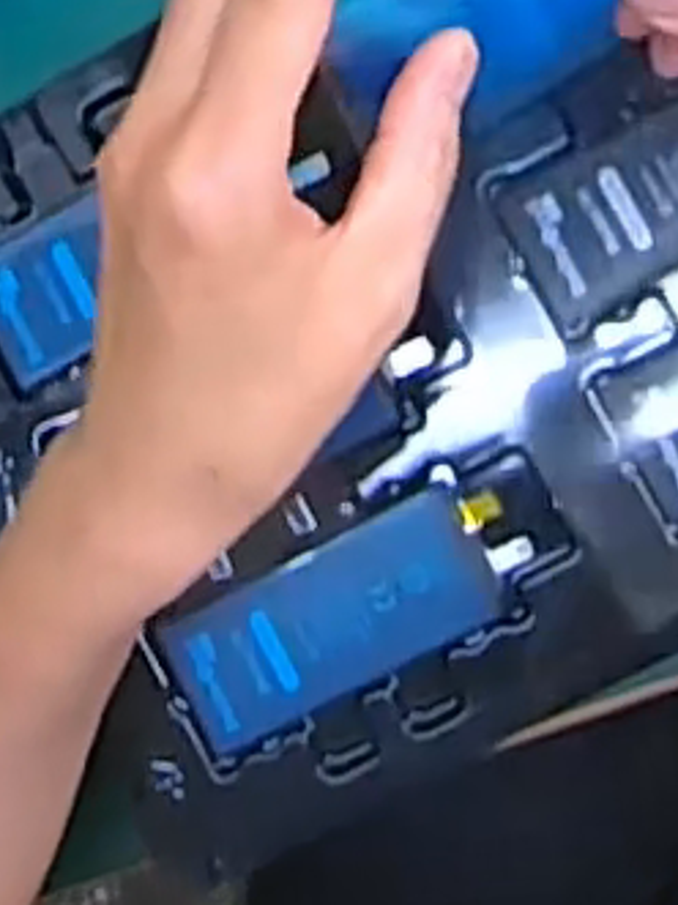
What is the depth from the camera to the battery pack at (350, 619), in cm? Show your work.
Opposite edges: (184, 697), (481, 542)
True span across the line of sight ≈ 9.8 cm
Apparent span = √((481 − 184)² + (697 − 542)²) = 335 px
Focal length ≈ 1560 px
Depth = focal length × true span ÷ apparent span = 1560 × 9.8 ÷ 335 = 45.6 cm
